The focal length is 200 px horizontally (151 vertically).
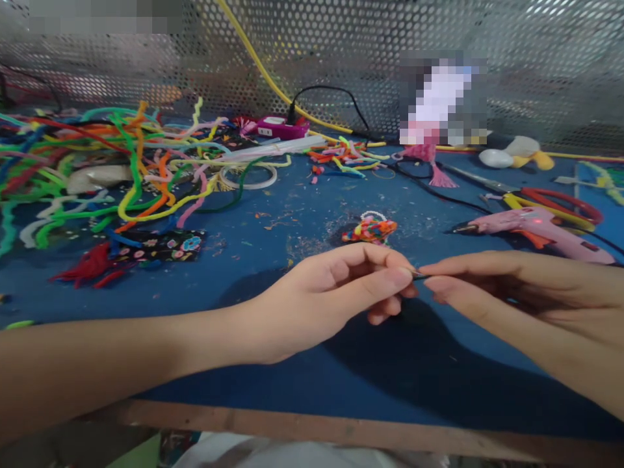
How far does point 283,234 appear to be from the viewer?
246mm

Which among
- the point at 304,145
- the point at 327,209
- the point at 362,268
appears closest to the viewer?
the point at 362,268

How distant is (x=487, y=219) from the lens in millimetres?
266

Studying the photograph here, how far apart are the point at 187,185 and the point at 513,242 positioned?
17.86 inches

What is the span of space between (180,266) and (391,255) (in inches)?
7.92

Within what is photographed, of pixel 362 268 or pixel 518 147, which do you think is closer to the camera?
pixel 362 268

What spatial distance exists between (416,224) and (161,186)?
35.0 cm

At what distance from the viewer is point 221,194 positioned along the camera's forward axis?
285mm

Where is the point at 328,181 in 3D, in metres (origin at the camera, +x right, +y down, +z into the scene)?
(0.026, -0.111, 0.327)

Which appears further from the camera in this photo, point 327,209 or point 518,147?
point 518,147

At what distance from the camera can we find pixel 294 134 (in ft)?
1.299

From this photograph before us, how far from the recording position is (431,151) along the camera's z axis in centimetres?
37.5

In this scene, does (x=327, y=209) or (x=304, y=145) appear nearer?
(x=327, y=209)

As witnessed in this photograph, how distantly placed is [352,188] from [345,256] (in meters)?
0.212

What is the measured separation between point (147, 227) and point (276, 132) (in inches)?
12.87

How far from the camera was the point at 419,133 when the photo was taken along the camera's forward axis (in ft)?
1.460

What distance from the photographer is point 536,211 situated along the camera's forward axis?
0.277 meters

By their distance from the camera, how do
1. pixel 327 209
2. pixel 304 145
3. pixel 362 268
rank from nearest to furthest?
1. pixel 362 268
2. pixel 327 209
3. pixel 304 145

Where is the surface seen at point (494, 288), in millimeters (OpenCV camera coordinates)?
(120, 48, 141)

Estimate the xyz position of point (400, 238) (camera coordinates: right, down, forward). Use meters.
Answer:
(0.109, 0.007, 0.260)

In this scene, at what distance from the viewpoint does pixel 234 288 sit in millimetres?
197

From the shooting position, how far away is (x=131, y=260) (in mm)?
203

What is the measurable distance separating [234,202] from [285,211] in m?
0.072
